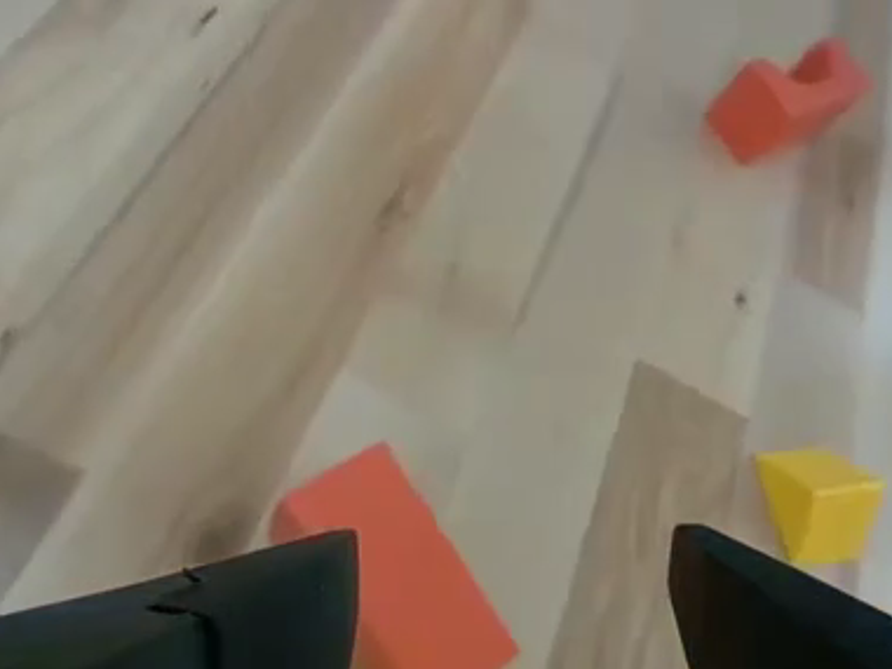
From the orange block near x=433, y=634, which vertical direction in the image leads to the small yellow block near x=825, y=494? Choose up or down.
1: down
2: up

2

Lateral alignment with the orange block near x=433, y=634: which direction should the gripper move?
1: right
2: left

2

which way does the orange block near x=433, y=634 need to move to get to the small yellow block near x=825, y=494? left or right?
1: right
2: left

1

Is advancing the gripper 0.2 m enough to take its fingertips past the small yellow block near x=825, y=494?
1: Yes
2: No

1

